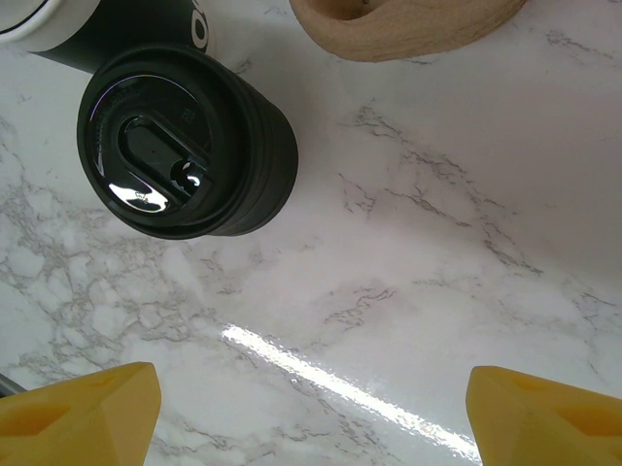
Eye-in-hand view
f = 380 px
The along-axis distance from the fingertips to the coffee located at [185, 150] works out to 91 mm.
Seen from the wrist camera, the coffee located at [185, 150] is offset from the fingertips by 55 mm to the left.
